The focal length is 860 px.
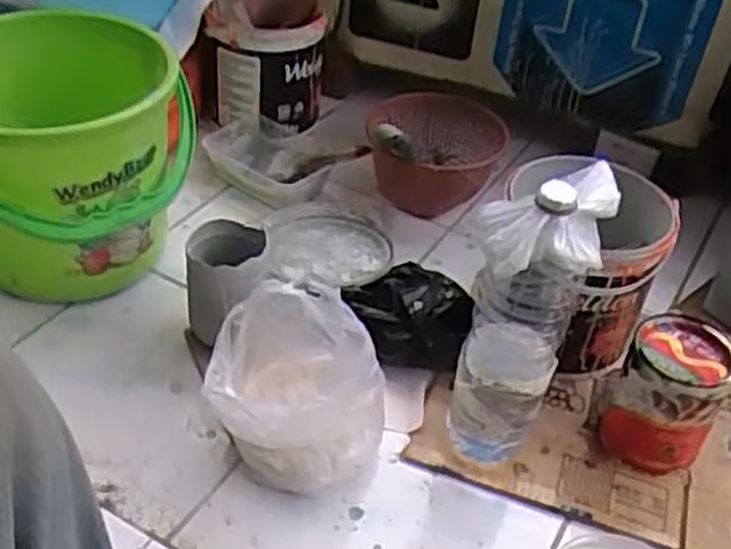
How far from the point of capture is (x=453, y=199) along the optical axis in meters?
1.246

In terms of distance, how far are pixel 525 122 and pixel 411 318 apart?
55.2 centimetres

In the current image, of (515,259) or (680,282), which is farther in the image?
(680,282)

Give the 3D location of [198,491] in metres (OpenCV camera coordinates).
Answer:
(-0.162, 0.209, 0.828)

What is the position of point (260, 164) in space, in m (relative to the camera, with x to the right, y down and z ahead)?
(-0.161, -0.169, 1.324)

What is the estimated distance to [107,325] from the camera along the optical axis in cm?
102.5

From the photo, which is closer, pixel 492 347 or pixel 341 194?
pixel 492 347

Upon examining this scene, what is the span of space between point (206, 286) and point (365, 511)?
28.8cm

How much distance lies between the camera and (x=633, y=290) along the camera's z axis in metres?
0.922

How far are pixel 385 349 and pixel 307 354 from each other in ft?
0.364

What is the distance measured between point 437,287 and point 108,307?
1.315 ft

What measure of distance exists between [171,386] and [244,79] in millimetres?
587

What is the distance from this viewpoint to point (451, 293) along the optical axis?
0.964m

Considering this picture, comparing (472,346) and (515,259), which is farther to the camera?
(472,346)

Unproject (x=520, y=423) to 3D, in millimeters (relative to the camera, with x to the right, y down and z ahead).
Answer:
(152, 147, 852)

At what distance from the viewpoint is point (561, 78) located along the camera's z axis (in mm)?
1339

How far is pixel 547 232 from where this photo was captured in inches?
27.39

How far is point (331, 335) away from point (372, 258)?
0.264 metres

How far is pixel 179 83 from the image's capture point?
3.224ft

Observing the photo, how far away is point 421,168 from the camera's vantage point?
3.935 feet

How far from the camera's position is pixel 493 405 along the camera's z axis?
0.820 m

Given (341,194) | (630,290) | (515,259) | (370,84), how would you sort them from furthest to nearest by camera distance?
(370,84) > (341,194) > (630,290) > (515,259)

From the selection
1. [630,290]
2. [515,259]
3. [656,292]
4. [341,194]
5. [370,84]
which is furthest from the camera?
[370,84]
